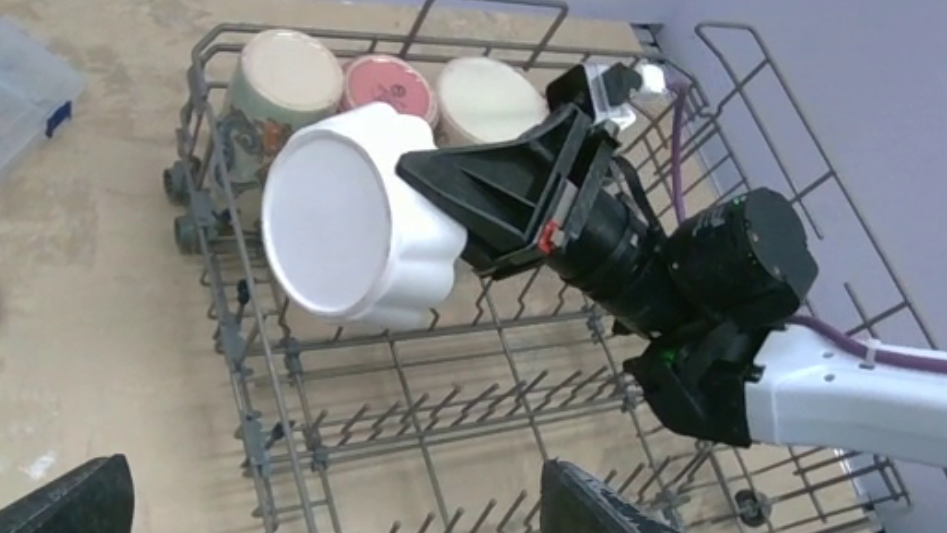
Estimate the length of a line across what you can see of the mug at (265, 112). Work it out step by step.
Actual size ≈ 11.2 cm
Edge pixels: (226, 166), (317, 41)
Apparent size = sqrt((317 - 226)^2 + (166 - 41)^2) = 155 px
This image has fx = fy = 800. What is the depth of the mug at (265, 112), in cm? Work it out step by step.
Depth = focal length * actual size / apparent size = 800 * 11.2 / 155 = 57.8 cm
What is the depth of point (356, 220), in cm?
46.3
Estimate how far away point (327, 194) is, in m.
0.48
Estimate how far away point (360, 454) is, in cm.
64.4
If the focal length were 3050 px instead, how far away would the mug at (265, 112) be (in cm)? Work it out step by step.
Depth = focal length * actual size / apparent size = 3050 * 11.2 / 155 = 220.4 cm
